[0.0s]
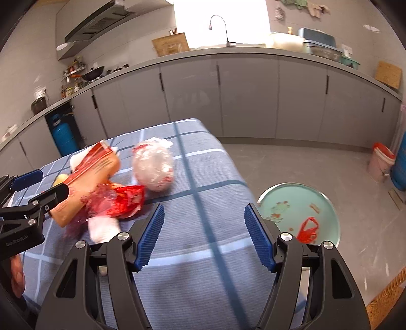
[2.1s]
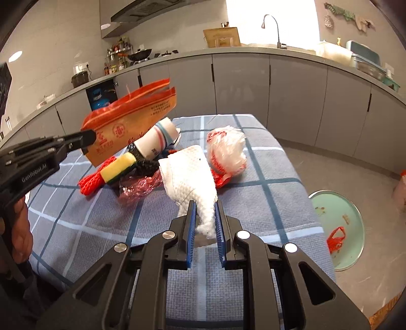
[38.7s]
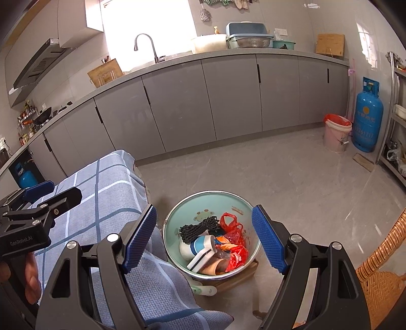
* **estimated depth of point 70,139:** 1040mm.
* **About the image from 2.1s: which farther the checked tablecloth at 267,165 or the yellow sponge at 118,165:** The checked tablecloth.
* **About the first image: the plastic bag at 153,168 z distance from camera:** 218mm.
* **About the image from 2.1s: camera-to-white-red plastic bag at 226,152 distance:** 239mm.
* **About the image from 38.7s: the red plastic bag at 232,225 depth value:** 417mm.
